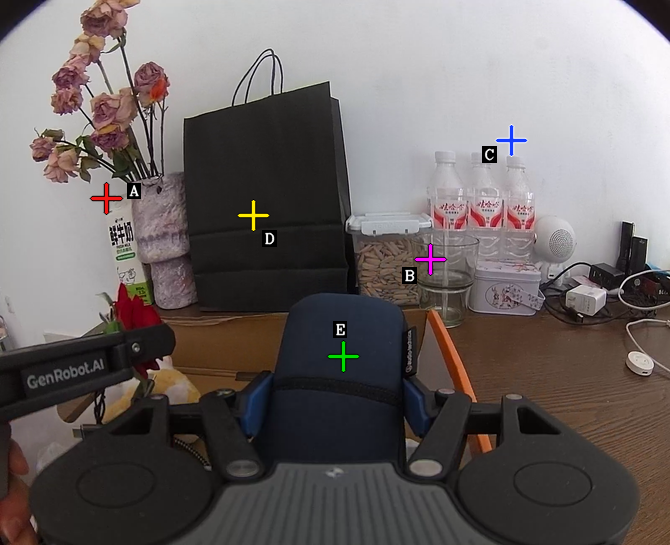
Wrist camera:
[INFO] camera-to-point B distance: 394 millimeters
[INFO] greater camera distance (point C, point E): point C
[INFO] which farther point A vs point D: point A
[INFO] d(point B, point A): 746 millimeters
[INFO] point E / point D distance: 362 millimeters
